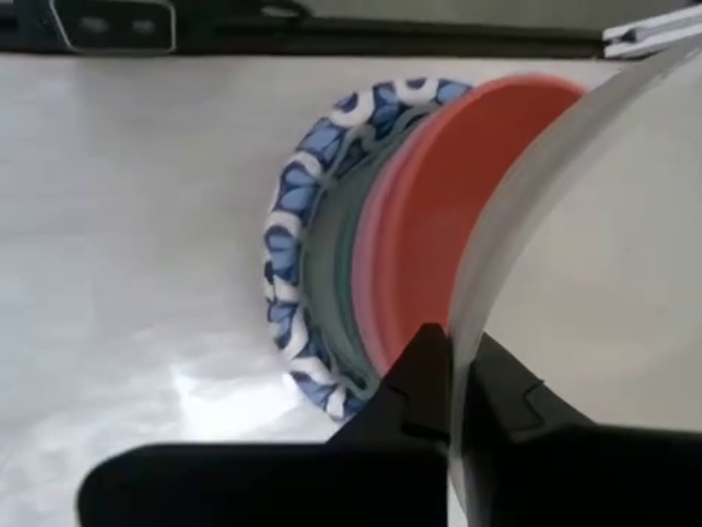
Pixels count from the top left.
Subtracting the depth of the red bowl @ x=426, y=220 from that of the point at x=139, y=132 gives 81 mm.
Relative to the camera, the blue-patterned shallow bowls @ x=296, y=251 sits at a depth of 210 mm.
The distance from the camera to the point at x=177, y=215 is 255 mm.
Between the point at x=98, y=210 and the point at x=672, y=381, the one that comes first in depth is the point at x=672, y=381.
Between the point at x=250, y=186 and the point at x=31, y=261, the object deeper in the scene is the point at x=250, y=186.
